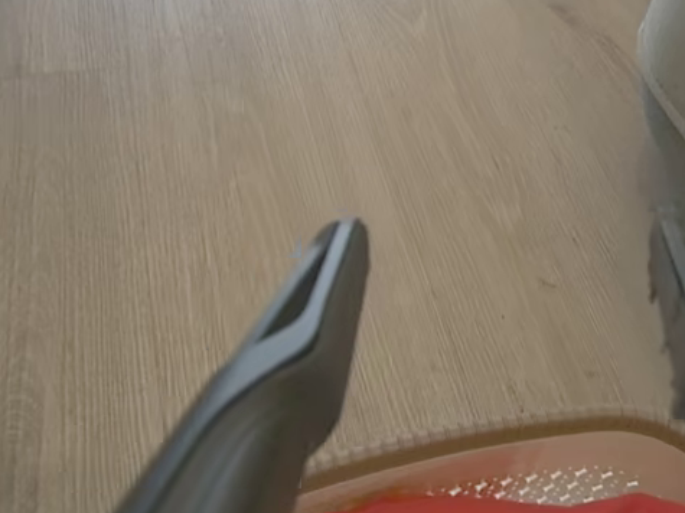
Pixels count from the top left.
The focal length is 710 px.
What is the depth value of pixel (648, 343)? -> 48.9 centimeters
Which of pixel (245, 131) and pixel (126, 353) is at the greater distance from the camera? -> Pixel (245, 131)
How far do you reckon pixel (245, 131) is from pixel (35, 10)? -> 23.2 centimeters
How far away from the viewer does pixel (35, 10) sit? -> 67.1 centimeters
